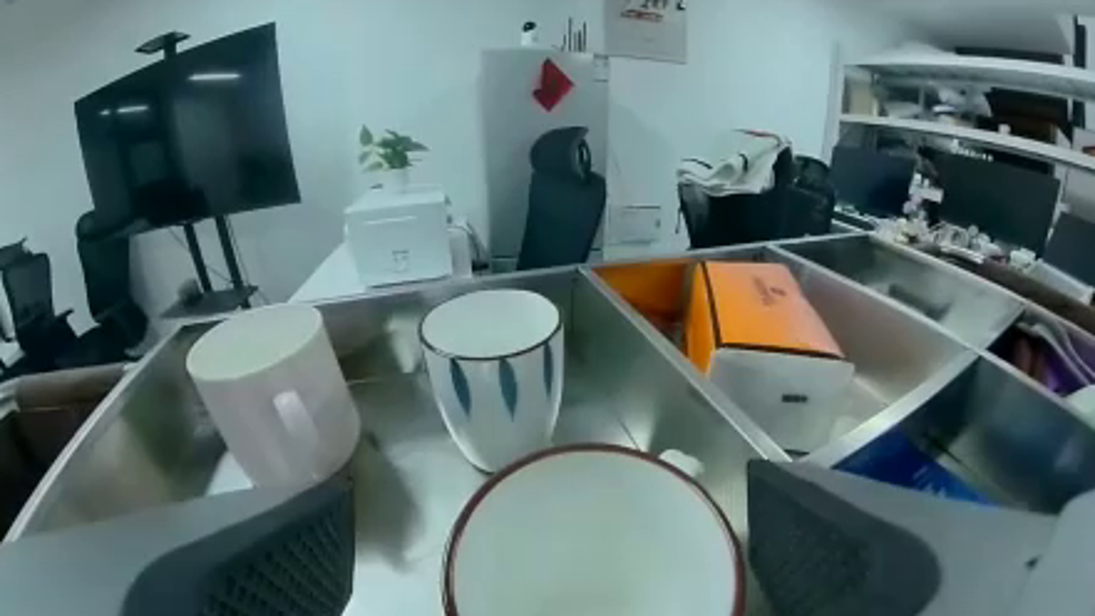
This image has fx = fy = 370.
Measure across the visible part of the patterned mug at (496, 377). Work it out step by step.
Actual size ~ 6.9 cm
Endpoints: (434, 393), (561, 361)
Size in the image = sqrt((561 - 434)**2 + (393 - 361)**2) = 131 px
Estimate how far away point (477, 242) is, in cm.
175.2
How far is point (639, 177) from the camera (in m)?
1.970
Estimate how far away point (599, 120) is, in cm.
145.8
